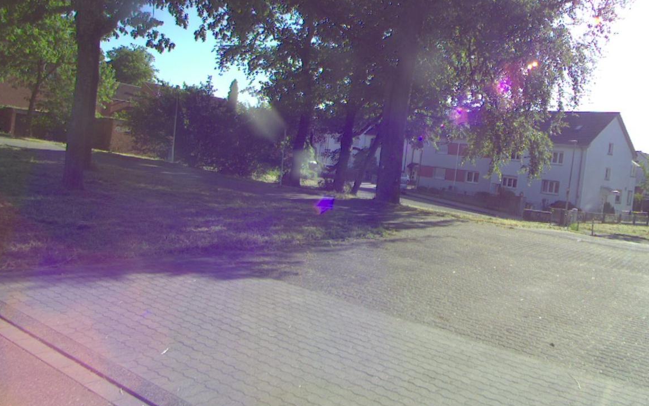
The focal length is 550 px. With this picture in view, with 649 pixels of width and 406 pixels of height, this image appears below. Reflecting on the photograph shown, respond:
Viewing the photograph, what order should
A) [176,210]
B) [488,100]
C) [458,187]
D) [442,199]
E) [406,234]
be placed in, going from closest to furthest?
[176,210]
[406,234]
[488,100]
[442,199]
[458,187]

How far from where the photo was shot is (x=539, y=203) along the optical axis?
5007 cm

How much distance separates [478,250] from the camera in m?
10.8

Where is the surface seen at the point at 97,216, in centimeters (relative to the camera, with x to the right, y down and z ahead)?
(-332, 17, 852)

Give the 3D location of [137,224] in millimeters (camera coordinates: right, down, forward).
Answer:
(-2746, 296, 8490)

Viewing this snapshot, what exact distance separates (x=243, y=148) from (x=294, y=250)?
74.7ft

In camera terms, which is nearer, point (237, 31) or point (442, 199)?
point (237, 31)

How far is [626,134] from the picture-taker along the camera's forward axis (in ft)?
166

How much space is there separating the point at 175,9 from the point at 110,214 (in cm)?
321

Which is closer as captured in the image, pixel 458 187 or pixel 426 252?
pixel 426 252

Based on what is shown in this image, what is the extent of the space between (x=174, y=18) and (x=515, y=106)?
16460mm

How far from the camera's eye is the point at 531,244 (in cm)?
1264

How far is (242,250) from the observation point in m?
8.13

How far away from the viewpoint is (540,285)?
816cm

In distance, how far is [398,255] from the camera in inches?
365

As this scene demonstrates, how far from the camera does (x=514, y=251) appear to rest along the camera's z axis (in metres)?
11.2

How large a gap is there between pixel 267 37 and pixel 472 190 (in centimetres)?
3401

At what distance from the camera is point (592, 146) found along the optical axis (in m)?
47.0

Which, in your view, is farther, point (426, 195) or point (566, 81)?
point (426, 195)

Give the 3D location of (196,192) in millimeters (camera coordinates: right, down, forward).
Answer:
(-3229, -271, 14495)

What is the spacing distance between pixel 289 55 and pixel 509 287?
974 inches

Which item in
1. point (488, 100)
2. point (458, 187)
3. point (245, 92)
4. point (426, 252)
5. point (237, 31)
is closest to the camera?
point (237, 31)

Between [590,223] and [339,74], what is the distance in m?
24.3
